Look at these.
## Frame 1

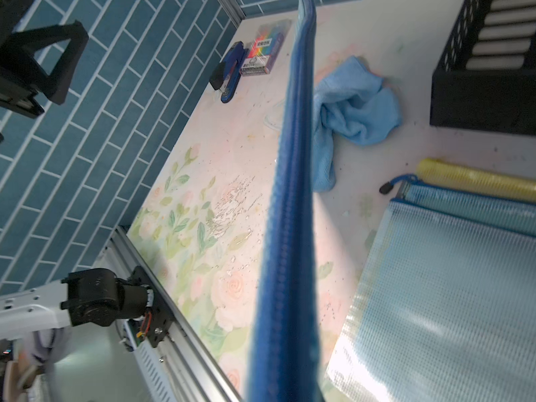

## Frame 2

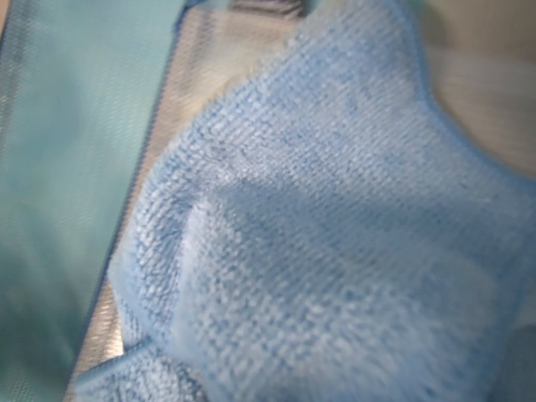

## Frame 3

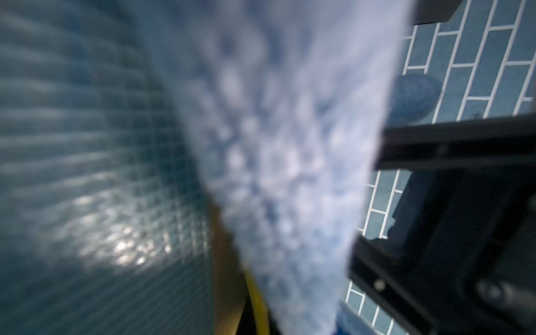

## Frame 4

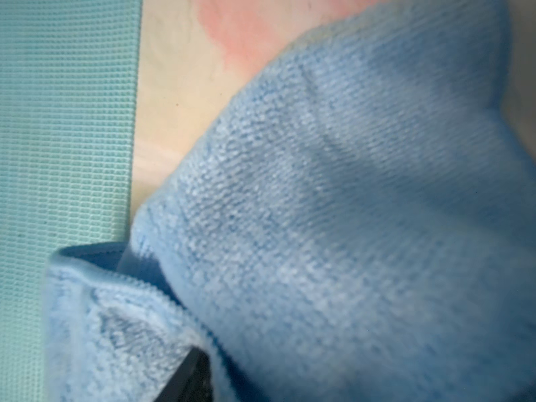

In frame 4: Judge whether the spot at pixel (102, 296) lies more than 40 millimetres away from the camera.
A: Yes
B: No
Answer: A
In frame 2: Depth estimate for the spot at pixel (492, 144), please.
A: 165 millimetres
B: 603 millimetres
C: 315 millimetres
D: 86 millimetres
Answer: D
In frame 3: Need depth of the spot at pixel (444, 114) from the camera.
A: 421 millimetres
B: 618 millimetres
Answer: A
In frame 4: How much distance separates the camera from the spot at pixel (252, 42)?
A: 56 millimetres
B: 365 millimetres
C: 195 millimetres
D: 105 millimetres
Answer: D
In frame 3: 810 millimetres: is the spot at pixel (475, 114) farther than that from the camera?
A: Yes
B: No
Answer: B
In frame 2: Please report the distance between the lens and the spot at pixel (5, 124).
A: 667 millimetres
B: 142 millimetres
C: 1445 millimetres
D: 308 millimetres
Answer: B
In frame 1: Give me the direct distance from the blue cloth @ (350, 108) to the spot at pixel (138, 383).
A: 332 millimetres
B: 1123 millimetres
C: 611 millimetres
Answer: C
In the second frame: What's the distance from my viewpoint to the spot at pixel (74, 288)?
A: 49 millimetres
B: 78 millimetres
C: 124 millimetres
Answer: C
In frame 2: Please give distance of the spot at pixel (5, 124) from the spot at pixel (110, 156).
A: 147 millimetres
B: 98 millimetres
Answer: B
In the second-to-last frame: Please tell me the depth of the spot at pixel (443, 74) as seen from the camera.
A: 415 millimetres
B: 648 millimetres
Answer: A
